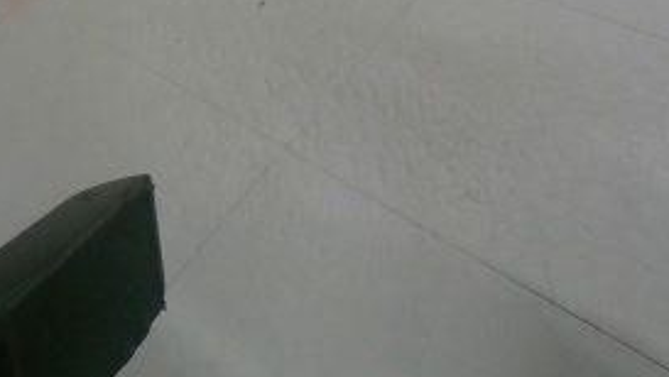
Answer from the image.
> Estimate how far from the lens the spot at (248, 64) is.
The depth is 19.0 centimetres.
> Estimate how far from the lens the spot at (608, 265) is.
The depth is 13.4 centimetres.
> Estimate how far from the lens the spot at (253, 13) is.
The depth is 20.2 centimetres.
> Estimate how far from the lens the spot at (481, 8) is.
The depth is 18.1 centimetres.
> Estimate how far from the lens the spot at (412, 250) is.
The depth is 14.7 centimetres.
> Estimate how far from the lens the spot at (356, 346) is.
The depth is 13.9 centimetres.
